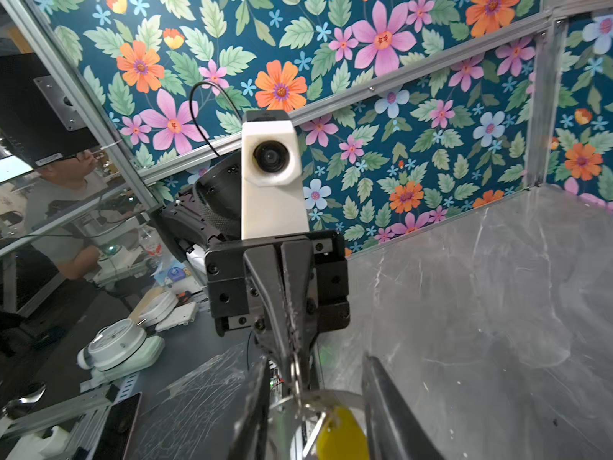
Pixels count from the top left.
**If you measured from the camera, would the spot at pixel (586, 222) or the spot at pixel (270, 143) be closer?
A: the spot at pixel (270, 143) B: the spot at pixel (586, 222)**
A

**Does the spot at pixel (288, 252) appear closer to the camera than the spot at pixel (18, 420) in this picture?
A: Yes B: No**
A

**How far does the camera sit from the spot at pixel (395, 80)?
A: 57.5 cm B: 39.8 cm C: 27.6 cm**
A

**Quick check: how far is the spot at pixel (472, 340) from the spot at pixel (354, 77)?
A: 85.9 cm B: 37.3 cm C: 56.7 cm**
C

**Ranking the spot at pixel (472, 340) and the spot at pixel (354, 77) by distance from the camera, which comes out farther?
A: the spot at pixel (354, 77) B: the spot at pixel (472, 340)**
A

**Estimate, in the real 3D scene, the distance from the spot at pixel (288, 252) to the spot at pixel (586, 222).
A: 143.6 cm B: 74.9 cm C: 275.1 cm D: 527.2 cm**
B

